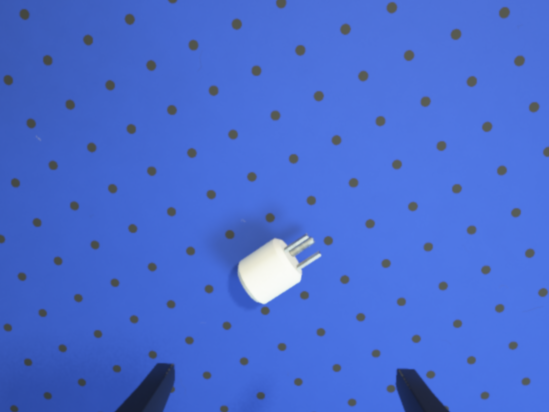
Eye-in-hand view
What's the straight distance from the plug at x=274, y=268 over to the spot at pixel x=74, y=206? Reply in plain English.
It comes to 0.134 metres.
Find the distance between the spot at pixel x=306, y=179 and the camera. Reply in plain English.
Somewhere near 0.252 metres.
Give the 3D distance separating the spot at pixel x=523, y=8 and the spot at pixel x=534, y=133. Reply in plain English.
Approximately 0.069 metres.
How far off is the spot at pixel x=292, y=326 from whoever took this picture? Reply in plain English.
Close to 0.269 metres.
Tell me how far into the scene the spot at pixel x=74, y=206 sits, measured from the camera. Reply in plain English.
Looks like 0.261 metres.
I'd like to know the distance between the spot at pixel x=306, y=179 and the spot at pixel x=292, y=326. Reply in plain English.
~0.096 metres
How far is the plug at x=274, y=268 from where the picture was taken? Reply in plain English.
It's roughly 0.229 metres from the lens.
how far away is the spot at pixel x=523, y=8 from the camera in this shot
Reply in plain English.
The depth is 0.231 metres.
